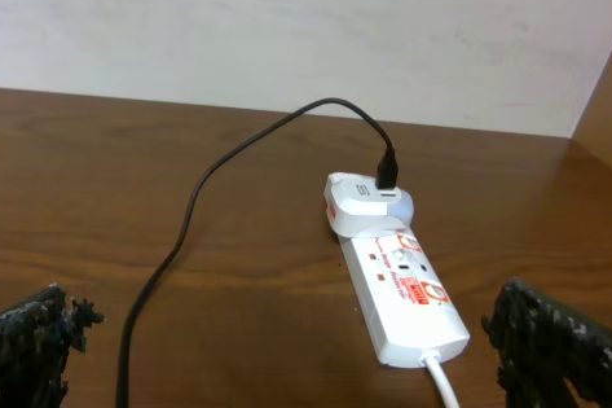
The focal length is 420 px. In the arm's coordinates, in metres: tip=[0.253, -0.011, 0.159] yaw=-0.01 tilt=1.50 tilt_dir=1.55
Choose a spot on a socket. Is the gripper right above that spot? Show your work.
Socket: pixel (406, 289)
Spot straight below the gripper: below the image
Gap right in the image ≈ 0.108 m
Gap up in the image ≈ 0.159 m
Image right, in the arm's axes = (cos(yaw), sin(yaw)) = (cos(-0.01), sin(-0.01)) = (1.000, -0.010)
Image up, in the arm's axes = (-sin(yaw), cos(yaw)) = (0.010, 1.000)
Move = gap right · image right + gap up · image up = 0.108 · (1.000, -0.010) + 0.159 · (0.010, 1.000) = (0.110, 0.158) m
Target = tip + move = (0.253, -0.011) + (0.110, 0.158) = (0.363, 0.147) m
Length of the move = √(0.110² + 0.158²) = 0.193 m
Lined up (within 0.02 m)? 0.193 ≥ 0.02, so no
